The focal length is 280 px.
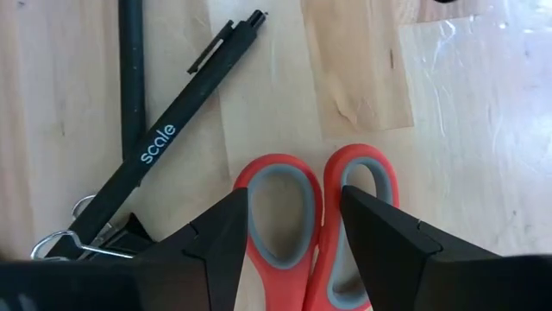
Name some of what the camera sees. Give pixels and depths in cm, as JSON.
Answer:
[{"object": "red-handled scissors", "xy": [278, 167], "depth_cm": 10.8}, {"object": "table among black pens", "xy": [165, 142], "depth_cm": 10.4}]

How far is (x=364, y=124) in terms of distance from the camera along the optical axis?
4.56 inches

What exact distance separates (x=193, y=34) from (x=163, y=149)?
0.049 metres

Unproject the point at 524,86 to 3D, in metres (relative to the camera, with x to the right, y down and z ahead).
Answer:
(0.106, -0.029, 0.118)

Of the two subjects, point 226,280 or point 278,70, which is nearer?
point 226,280

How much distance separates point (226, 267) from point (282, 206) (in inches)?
1.73

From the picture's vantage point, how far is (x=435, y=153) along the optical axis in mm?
116

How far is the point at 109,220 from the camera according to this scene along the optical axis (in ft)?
0.363

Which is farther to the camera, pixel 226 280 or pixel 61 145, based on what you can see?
pixel 61 145

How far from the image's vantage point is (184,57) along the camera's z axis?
115 millimetres

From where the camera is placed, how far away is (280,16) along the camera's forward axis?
0.382 ft

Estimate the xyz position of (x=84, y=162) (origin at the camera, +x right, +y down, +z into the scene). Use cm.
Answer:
(-7.7, 0.4, 11.2)

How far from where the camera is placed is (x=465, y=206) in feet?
0.380

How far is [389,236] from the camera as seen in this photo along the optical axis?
72 mm

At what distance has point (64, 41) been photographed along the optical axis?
0.374 ft

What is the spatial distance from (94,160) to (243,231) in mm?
70

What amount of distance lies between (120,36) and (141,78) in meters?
0.019
